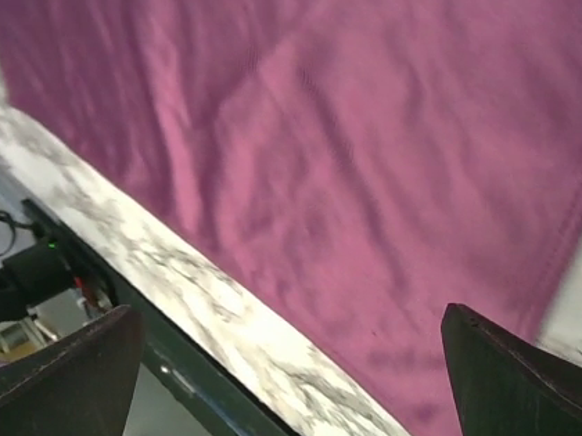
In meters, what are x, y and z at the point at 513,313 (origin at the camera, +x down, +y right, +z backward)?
(0.034, 0.080, -0.190)

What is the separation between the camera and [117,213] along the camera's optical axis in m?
0.453

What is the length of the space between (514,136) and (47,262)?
55.2cm

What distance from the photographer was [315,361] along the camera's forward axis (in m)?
0.317

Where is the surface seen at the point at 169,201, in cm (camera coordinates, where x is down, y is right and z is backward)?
(-1.0, -7.9, -35.8)

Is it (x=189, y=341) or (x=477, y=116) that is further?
(x=189, y=341)

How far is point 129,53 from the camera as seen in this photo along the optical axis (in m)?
0.312

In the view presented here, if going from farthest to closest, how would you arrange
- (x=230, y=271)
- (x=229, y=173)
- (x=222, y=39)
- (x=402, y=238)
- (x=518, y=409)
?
1. (x=230, y=271)
2. (x=229, y=173)
3. (x=222, y=39)
4. (x=402, y=238)
5. (x=518, y=409)

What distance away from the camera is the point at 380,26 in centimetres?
18.1

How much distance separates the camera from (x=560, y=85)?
145 mm

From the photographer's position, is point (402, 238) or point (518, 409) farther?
point (402, 238)

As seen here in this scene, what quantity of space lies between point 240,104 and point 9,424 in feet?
0.630

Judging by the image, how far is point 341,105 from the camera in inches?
8.21

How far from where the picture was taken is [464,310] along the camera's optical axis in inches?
5.41

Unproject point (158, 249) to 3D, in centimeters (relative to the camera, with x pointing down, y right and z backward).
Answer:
(2.5, -10.1, -42.1)

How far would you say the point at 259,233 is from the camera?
293mm

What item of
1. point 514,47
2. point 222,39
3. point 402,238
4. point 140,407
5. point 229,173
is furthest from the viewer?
point 140,407

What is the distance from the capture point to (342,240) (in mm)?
244

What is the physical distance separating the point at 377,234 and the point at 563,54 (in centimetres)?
10.4

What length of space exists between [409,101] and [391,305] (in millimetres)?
95

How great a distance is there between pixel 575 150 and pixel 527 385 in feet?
0.283

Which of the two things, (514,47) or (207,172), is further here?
(207,172)

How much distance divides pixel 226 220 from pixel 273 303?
2.18 inches
